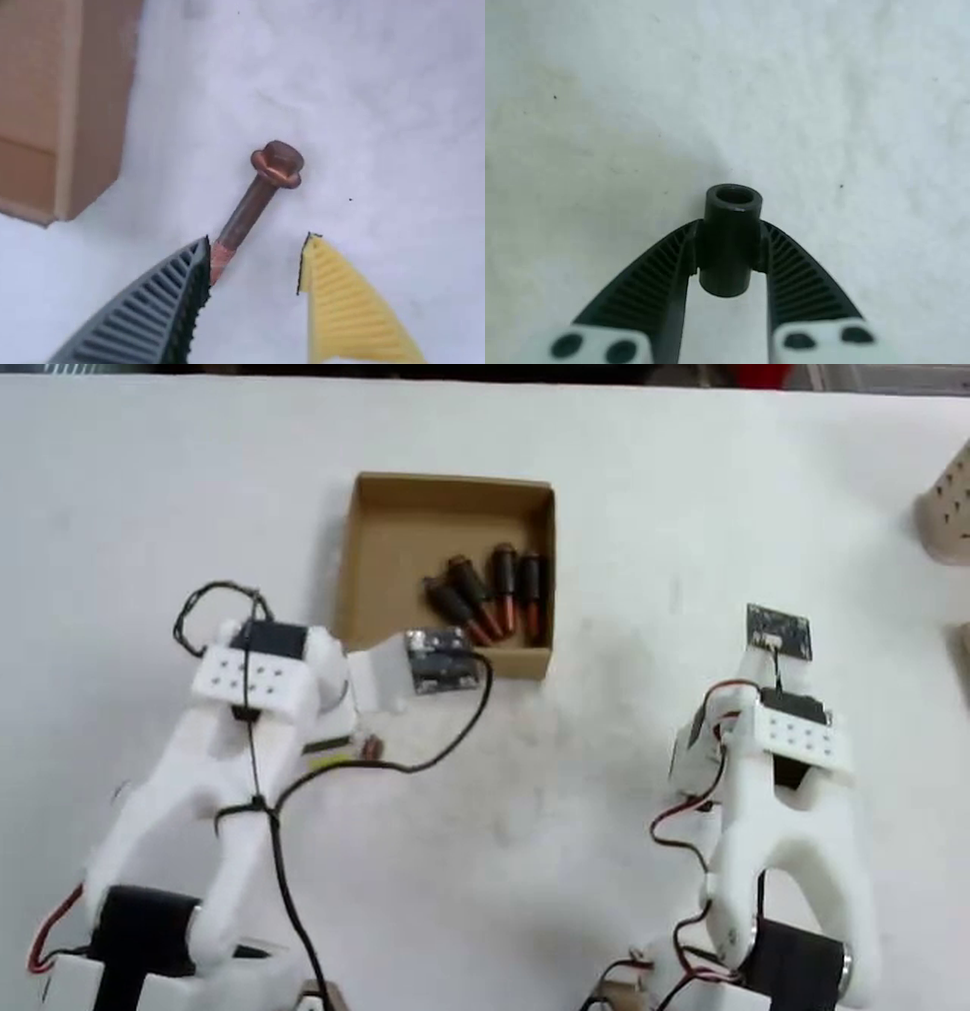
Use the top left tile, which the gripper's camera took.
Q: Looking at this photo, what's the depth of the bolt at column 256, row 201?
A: 150 mm
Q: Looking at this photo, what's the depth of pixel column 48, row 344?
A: 213 mm
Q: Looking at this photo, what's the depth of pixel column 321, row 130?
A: 144 mm
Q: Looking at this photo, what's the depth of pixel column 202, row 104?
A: 150 mm
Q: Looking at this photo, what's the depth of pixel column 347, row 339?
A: 86 mm
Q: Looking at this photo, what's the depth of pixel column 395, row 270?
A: 157 mm
